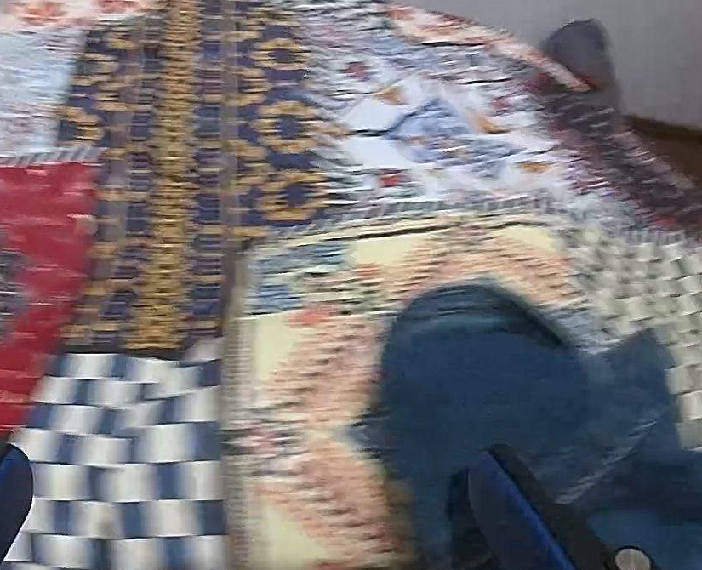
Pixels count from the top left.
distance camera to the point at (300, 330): 8.5 inches
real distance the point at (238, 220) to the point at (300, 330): 4.4 inches
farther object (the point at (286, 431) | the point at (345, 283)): the point at (345, 283)
